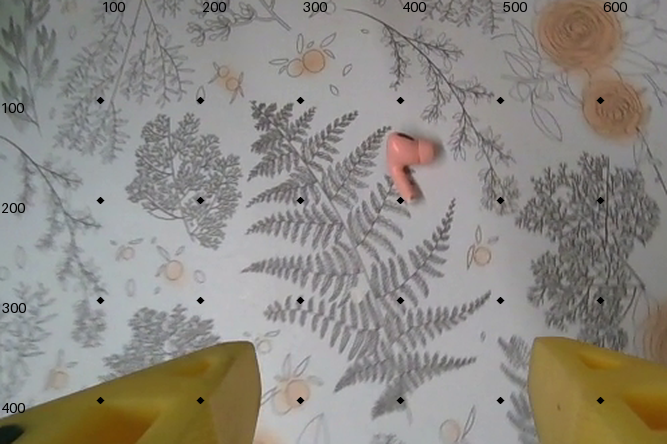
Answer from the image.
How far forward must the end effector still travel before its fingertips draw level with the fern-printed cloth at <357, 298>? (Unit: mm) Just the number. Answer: 117
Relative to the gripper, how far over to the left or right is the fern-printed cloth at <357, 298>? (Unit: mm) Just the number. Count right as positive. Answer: -14
